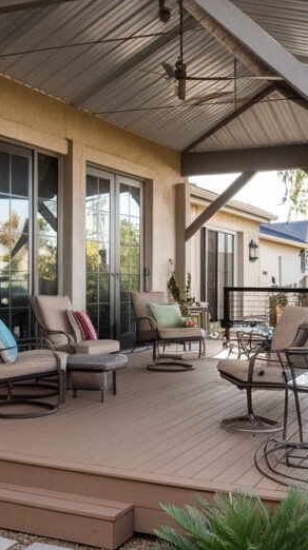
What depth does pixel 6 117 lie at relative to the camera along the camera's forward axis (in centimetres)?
644

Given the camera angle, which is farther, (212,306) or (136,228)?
(212,306)

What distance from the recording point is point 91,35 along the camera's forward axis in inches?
256

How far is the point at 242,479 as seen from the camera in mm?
3429

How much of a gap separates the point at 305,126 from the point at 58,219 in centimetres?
393

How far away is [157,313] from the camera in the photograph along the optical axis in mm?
8468

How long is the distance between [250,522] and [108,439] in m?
1.81

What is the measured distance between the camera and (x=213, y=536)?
8.29ft

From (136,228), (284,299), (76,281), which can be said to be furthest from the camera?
(284,299)

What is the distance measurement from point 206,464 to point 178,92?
3.46 m

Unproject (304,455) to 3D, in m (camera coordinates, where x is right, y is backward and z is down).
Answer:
(0.87, -4.00, 1.05)

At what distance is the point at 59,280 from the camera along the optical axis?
7.47m

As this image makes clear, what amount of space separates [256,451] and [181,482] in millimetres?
777

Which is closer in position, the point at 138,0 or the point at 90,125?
the point at 138,0

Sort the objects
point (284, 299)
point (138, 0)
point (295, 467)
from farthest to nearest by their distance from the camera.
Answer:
point (284, 299), point (138, 0), point (295, 467)

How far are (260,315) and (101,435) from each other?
8.44 meters

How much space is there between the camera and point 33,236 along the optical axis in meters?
6.91

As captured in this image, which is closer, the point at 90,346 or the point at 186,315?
the point at 90,346

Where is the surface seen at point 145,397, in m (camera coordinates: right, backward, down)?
(-0.08, -5.85, 1.05)

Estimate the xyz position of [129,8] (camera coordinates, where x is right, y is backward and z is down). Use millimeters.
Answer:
(-231, -6243, -2462)

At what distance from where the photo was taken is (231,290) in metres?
11.1

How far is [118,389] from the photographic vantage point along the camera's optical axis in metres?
6.29

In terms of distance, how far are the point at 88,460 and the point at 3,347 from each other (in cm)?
149
